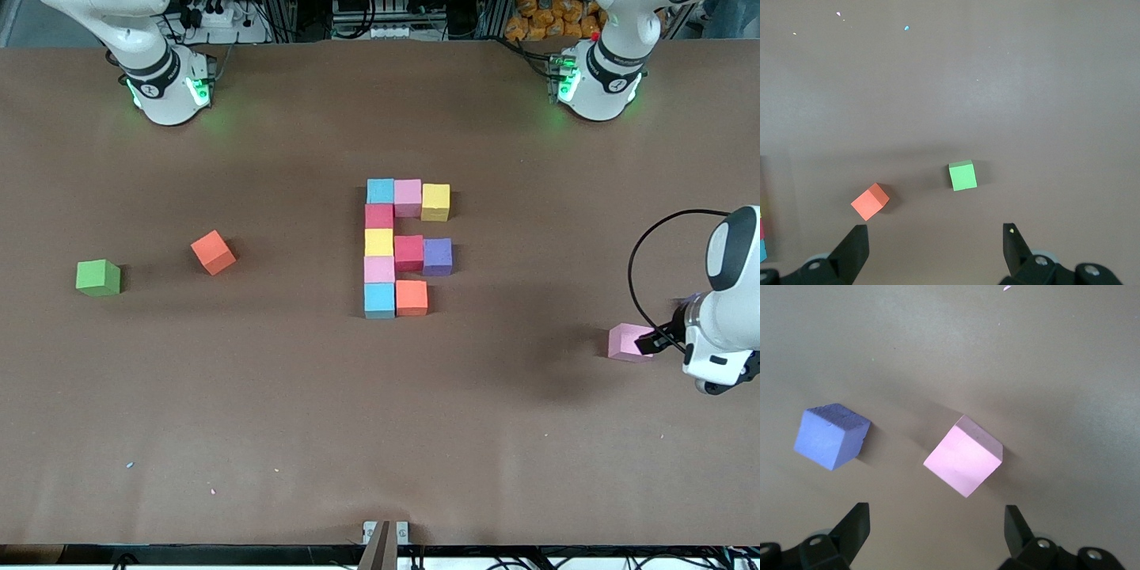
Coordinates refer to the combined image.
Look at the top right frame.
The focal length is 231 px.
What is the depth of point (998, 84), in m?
0.591
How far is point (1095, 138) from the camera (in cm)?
60.2
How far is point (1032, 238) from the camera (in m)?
0.640
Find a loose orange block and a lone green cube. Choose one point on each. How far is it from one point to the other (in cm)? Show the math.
Loose orange block: at (870, 201), depth ≈ 57.5 cm
Lone green cube: at (962, 175), depth ≈ 56.3 cm
Gap in the image plane ≈ 24.1 cm
Depth gap = 57.5 - 56.3 = 1.2 cm
Straight-line distance = √(gap in the image plane² + depth gap²) = √(24.1² + 1.2²) = 24.1 cm
